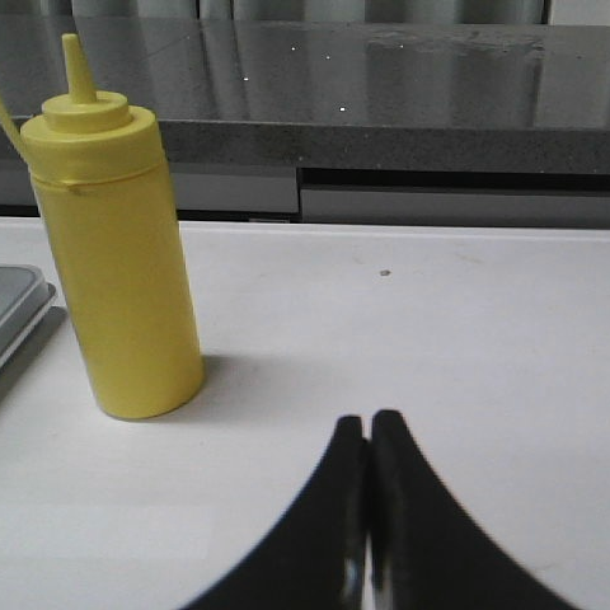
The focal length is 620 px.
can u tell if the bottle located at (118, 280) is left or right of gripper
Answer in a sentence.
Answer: Horizontally, the bottle located at (118, 280) is offset from the gripper to the left.
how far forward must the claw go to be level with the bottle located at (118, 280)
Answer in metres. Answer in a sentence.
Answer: For the fingertips to be even with the bottle located at (118, 280), the arm must advance 0.189 metres.
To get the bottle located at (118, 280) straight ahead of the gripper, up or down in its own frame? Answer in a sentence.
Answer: In the gripper frame, the vertical direction toward the bottle located at (118, 280) is down.
